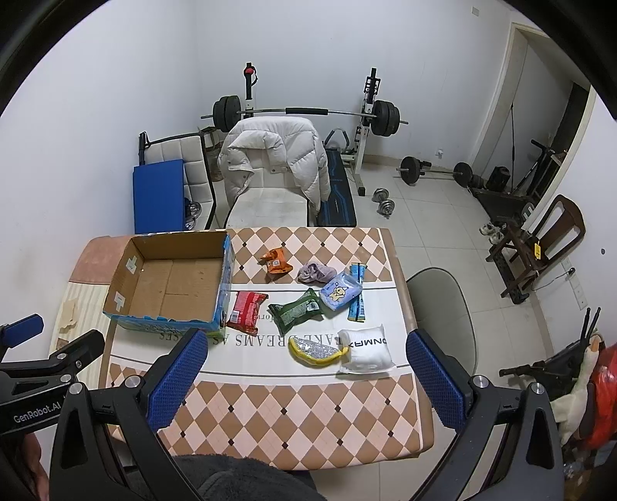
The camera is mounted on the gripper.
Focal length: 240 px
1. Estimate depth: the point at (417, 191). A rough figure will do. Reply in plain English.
The point at (417, 191) has a depth from the camera of 222 cm.
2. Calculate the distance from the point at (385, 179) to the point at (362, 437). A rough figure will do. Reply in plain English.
The point at (385, 179) and the point at (362, 437) are 235 cm apart.
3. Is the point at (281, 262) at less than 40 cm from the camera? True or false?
False.
